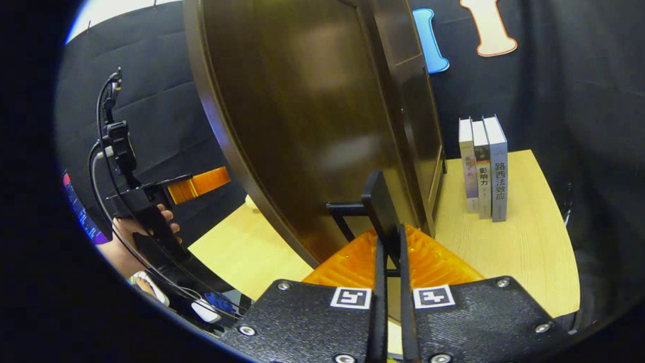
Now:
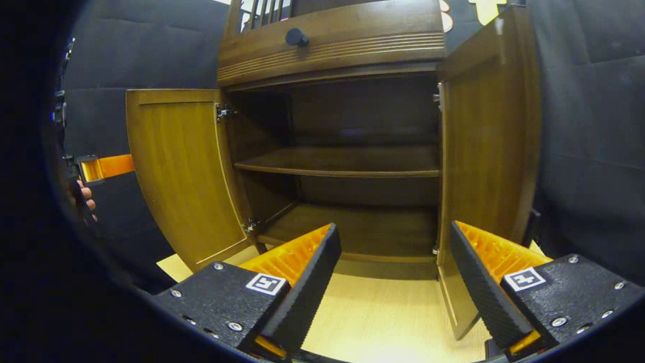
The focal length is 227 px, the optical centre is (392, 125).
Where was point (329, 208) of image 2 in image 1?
hidden
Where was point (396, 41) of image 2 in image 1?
out of view
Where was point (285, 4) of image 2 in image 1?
out of view
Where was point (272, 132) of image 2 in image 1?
hidden
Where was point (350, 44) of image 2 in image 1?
out of view
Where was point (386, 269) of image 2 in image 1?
hidden
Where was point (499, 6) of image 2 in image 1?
out of view
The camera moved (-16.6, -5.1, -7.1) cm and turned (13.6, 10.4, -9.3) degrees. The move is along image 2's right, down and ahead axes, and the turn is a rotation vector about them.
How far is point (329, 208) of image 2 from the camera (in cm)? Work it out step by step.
In image 1: hidden, so can't triangulate
Depth: about 80.6 cm
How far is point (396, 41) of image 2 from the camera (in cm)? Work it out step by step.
In image 1: out of view, so can't triangulate
Depth: about 42.7 cm
